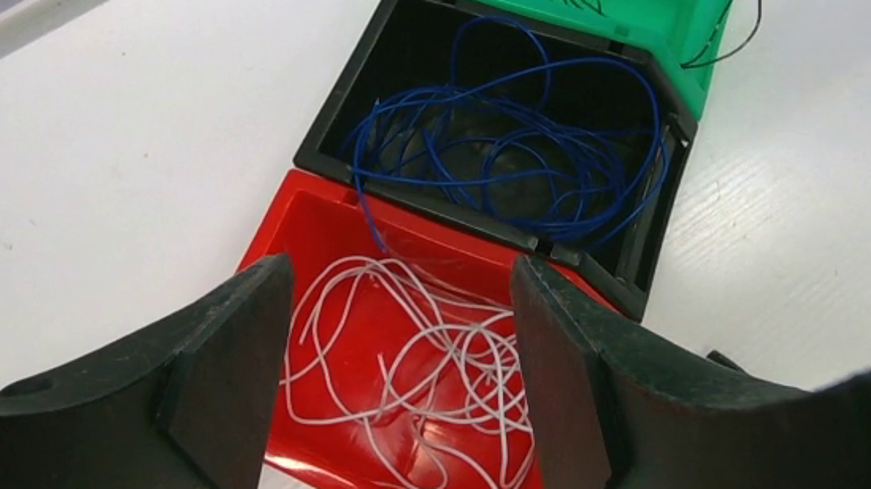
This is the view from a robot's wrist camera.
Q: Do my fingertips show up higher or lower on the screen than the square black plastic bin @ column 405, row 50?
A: lower
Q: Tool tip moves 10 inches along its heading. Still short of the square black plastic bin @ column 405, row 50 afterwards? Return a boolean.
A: false
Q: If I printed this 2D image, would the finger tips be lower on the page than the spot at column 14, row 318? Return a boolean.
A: false
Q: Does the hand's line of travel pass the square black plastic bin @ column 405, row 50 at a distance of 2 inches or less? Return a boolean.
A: false
